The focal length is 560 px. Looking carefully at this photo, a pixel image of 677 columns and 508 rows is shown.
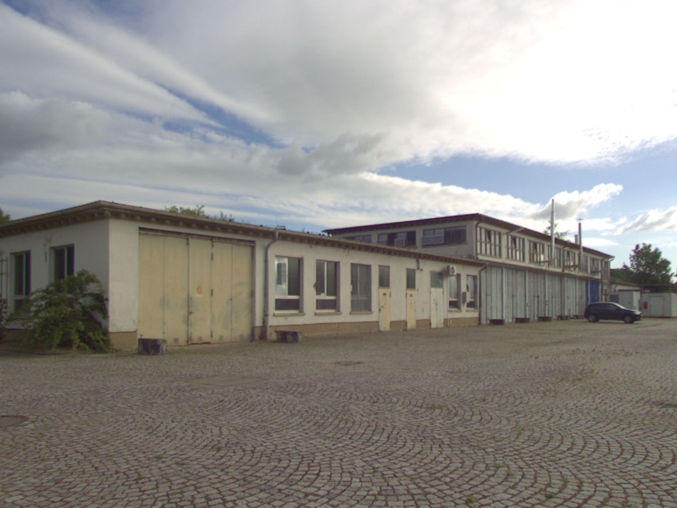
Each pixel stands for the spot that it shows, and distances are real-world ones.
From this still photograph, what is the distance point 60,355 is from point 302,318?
9.75 metres

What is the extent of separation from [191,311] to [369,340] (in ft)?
23.3

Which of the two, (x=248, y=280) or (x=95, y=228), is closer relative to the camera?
(x=95, y=228)

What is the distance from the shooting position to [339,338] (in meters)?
23.5

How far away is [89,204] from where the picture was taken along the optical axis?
16116mm

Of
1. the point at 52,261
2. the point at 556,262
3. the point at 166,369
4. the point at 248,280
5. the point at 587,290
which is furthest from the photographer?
the point at 587,290

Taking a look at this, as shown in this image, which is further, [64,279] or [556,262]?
[556,262]

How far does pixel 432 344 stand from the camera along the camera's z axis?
20575mm

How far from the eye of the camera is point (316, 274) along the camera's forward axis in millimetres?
23814

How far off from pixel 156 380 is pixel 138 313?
7.52 m

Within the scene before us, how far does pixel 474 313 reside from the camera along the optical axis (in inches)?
1424

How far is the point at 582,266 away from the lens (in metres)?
55.4

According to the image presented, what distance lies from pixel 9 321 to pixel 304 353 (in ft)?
33.9

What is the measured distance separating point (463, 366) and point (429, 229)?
2723 cm

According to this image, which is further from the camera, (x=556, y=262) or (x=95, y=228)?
(x=556, y=262)

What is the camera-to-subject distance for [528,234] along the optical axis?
149 ft

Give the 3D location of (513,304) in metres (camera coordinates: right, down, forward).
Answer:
(13.67, 3.81, 42.94)

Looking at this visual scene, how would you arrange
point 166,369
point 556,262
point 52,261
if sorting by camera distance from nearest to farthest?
1. point 166,369
2. point 52,261
3. point 556,262

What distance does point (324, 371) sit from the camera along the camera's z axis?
12.1m

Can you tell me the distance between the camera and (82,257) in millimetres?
17509

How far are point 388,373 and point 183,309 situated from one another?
379 inches

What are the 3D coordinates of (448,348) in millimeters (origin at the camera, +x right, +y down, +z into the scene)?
(3816, 3164, 19091)

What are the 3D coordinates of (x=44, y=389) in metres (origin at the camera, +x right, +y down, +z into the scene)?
(-4.98, 2.24, 9.55)
